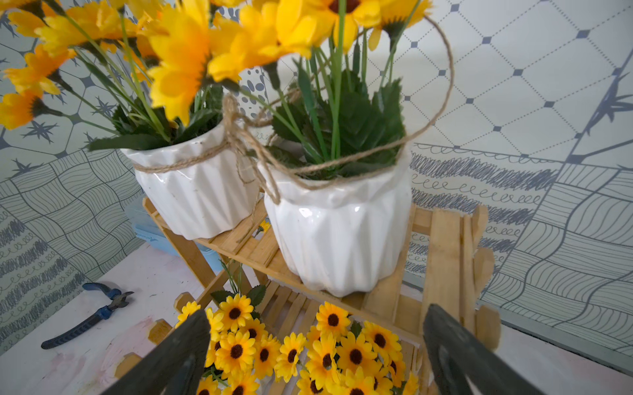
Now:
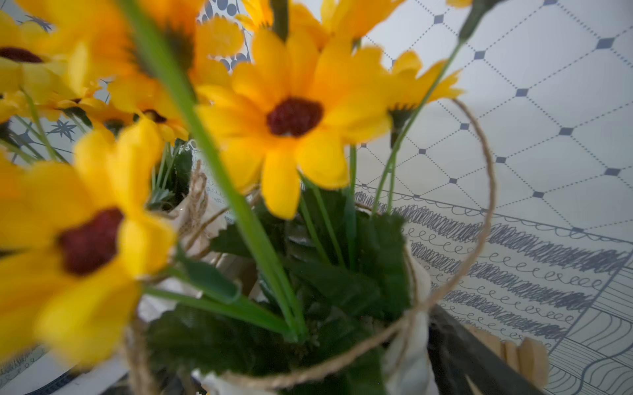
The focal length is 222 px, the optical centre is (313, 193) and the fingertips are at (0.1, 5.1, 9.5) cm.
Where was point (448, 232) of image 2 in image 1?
[427, 170]
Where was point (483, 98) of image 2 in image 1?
[457, 46]
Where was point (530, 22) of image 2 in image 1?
out of view
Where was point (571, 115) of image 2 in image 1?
[521, 58]
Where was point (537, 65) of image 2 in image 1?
[498, 16]
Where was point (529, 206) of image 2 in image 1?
[490, 139]
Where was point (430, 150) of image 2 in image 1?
[413, 97]
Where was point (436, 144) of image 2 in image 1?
[418, 91]
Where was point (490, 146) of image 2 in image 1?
[462, 89]
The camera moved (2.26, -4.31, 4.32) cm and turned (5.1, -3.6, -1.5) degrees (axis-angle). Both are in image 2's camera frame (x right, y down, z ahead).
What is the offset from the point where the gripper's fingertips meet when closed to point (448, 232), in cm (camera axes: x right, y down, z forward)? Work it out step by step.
Match in image 1: (427, 170)
Lens distortion: small, but non-square pixels can throw off triangulation
Depth ≈ 27.2 cm
Right of the camera ≈ 16.7 cm
Down from the camera ≈ 4.5 cm
Offset = (right, down, depth) − fingertips = (16.7, 4.5, 27.2) − (0.1, 5.1, 9.5) = (16.6, -0.6, 17.7) cm
Would closing now pinch that exact spot? no
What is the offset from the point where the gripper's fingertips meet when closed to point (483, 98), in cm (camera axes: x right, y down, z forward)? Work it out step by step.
Match in image 1: (457, 46)
Lens distortion: small, but non-square pixels can throw off triangulation
Depth ≈ 19.5 cm
Right of the camera ≈ 15.0 cm
Down from the camera ≈ -7.8 cm
Offset = (right, down, depth) − fingertips = (15.0, -7.8, 19.5) − (0.1, 5.1, 9.5) = (14.9, -12.9, 10.0) cm
Would closing now pinch that exact spot? no
